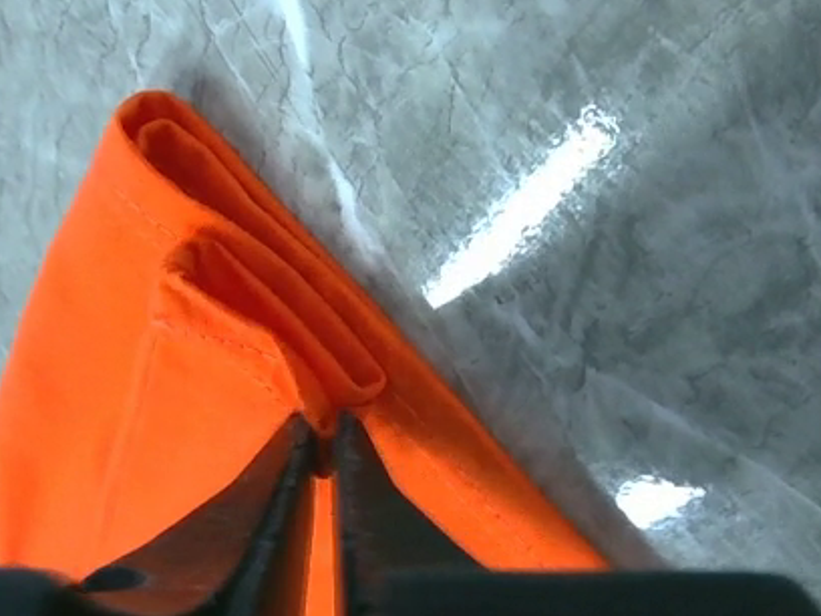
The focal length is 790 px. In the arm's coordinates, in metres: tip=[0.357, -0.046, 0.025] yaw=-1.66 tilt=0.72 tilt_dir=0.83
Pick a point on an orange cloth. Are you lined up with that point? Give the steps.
Orange cloth: at (190, 321)
Going straight down, the gripper lands at: (365, 404)
Offset right in the image ≈ -0.033 m
Offset up in the image ≈ 0.015 m
Image right, in the arm's axes = (cos(yaw), sin(yaw)) = (cos(-1.66), sin(-1.66)) = (-0.089, -0.996)
Image up, in the arm's axes = (-sin(yaw), cos(yaw)) = (0.996, -0.089)
Move = offset right × image right + offset up × image up = -0.033 × (-0.089, -0.996) + 0.015 × (0.996, -0.089) = (0.018, 0.032) m
Target = tip + move = (0.357, -0.046) + (0.018, 0.032) = (0.375, -0.014) m
Length of the move = √(0.018² + 0.032²) = 0.037 m
Lined up (within 0.02 m)? 0.037 ≥ 0.02, so no
